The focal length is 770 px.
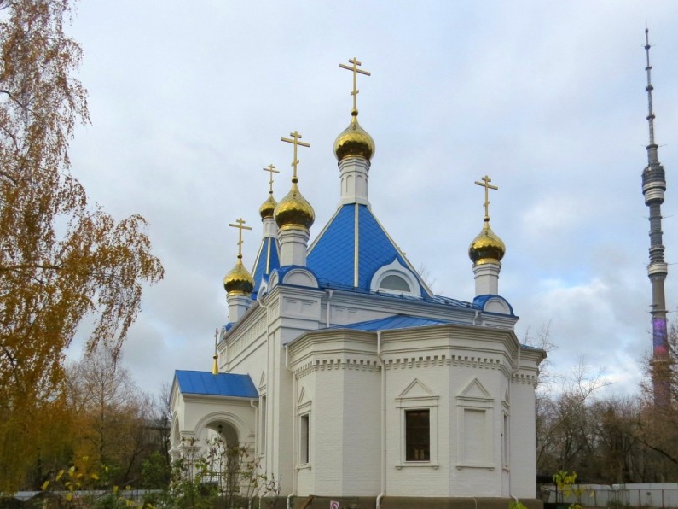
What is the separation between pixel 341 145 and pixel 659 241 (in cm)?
5492

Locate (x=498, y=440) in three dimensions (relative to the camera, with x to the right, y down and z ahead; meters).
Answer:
(3.20, 3.72, 15.36)

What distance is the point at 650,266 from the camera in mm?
67884

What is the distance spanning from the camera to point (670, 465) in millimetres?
36412

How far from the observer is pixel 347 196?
844 inches

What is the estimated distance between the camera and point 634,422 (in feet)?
108

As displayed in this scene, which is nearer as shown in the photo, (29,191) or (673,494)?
(29,191)

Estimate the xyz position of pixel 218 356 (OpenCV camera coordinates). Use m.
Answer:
(-4.11, 3.49, 26.31)

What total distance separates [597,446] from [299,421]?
27.6 meters

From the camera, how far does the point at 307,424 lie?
1701 cm

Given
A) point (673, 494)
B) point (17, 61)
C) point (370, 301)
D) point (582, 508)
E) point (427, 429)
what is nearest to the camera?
point (582, 508)

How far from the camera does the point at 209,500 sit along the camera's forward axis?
8215 mm

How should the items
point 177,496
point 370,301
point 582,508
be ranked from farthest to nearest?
1. point 370,301
2. point 177,496
3. point 582,508

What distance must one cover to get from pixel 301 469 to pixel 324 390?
1877 mm

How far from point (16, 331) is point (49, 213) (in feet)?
5.42

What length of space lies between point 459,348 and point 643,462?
28.9 metres

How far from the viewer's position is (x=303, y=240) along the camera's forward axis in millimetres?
18730

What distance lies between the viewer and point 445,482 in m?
14.8

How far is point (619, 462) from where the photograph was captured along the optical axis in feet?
117

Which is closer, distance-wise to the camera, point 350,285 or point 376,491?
point 376,491

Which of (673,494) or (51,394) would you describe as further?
(673,494)

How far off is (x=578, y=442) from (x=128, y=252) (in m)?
34.4

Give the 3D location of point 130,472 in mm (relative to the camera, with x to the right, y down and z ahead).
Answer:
(-9952, 10425, 36725)
